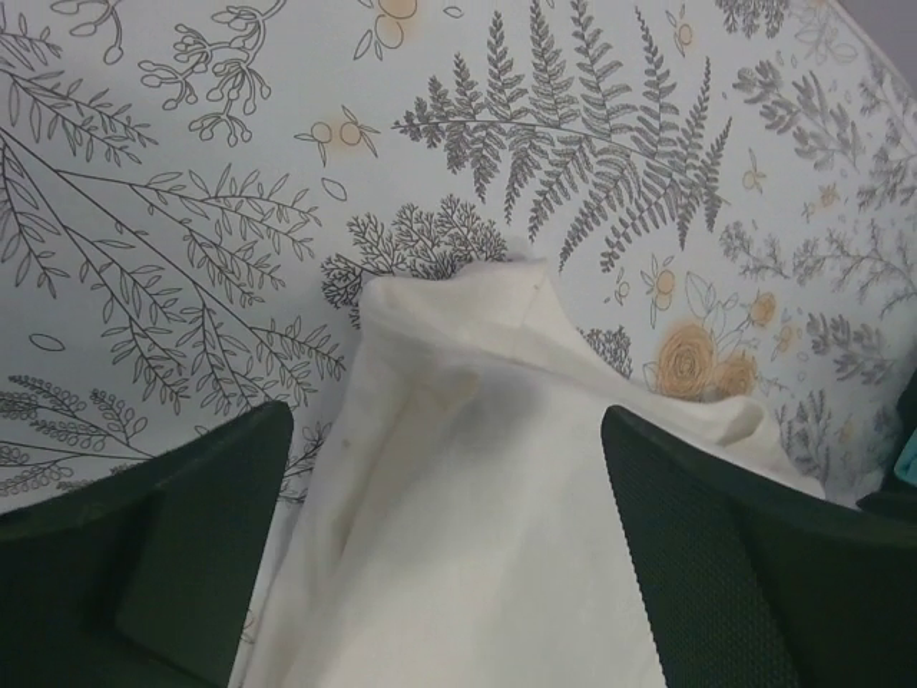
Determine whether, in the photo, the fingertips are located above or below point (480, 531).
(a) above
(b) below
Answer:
(a) above
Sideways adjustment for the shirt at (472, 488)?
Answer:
0.009 m to the right.
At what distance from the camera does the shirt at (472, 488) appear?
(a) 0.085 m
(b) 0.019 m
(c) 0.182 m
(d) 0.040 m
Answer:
(c) 0.182 m
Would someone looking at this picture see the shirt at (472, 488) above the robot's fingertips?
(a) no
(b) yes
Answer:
(a) no
